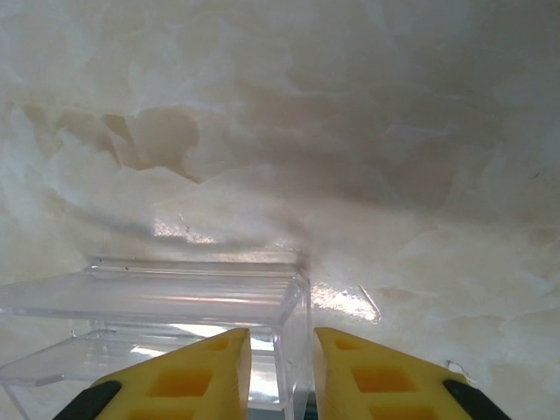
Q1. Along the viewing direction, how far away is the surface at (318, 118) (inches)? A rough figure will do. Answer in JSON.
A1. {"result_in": 5}

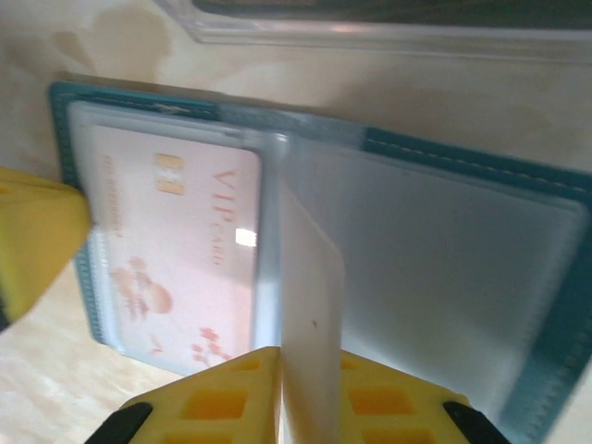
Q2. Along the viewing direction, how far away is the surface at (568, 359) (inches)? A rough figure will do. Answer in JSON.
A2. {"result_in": 4}

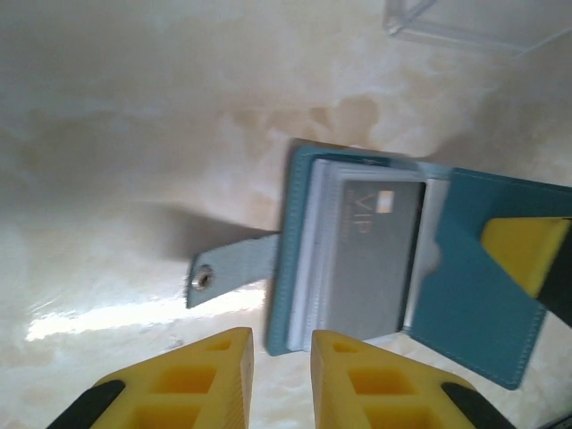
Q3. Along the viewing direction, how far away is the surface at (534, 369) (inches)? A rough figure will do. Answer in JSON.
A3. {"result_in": 13}

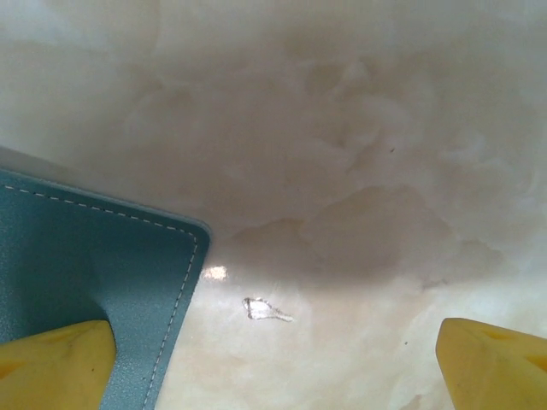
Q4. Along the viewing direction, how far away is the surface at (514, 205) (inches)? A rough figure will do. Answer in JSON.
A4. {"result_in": 4}

